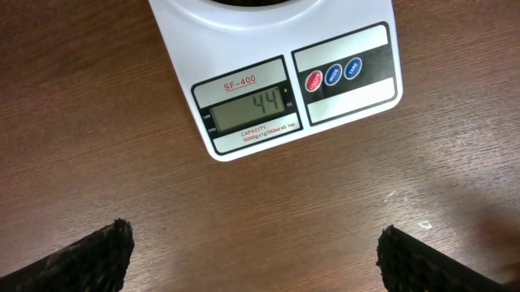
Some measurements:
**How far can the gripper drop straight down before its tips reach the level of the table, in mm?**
roughly 125 millimetres

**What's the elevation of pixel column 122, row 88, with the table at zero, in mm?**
roughly 0 millimetres

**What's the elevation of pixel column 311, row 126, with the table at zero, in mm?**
roughly 15 millimetres

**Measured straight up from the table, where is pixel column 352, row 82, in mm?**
roughly 18 millimetres

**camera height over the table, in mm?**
roughly 210 millimetres

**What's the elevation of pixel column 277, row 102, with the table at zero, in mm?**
roughly 18 millimetres

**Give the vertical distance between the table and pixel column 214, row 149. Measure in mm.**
roughly 17 millimetres

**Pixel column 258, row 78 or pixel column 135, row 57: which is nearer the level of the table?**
pixel column 135, row 57

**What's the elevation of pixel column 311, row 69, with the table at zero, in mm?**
roughly 20 millimetres

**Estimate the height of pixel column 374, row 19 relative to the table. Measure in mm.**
roughly 22 millimetres

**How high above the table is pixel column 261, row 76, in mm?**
roughly 21 millimetres

